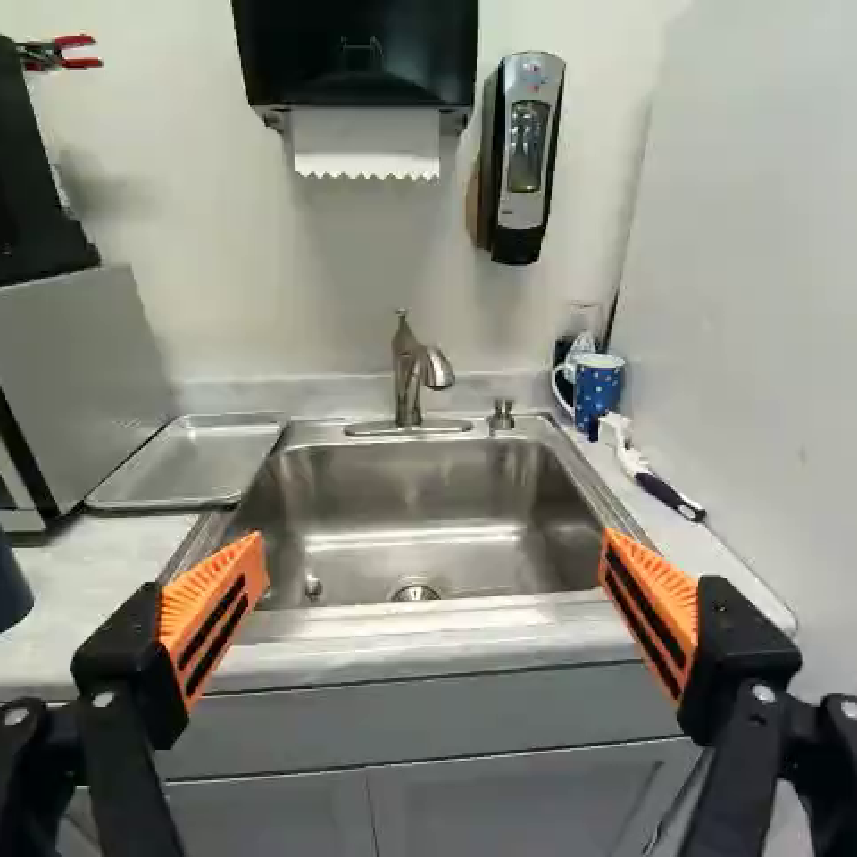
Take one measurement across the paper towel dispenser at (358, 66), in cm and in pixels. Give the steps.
Physical span ≈ 29.1 cm
Edges: (241, 66), (475, 66)
Apparent span = 475 − 241 = 234 px
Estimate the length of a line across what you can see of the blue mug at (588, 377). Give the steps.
Physical span ≈ 12.3 cm
Edges: (574, 357), (611, 410)
Apparent span = √((611 − 574)² + (410 − 357)²) = 65 px
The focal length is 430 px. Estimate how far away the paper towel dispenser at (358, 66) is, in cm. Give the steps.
Distance = focal length × physical span / apparent span = 430 × 29.1 / 234 = 53.5 cm
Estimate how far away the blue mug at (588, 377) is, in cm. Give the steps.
Distance = focal length × physical span / apparent span = 430 × 12.3 / 65 = 81.4 cm
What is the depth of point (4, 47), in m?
0.514
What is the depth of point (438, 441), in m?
0.846
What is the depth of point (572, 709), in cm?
47.8
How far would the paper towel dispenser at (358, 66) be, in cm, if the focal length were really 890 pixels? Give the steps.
Distance = focal length × physical span / apparent span = 890 × 29.1 / 234 = 110.7 cm
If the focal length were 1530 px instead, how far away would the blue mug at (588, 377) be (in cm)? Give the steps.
Distance = focal length × physical span / apparent span = 1530 × 12.3 / 65 = 289.5 cm
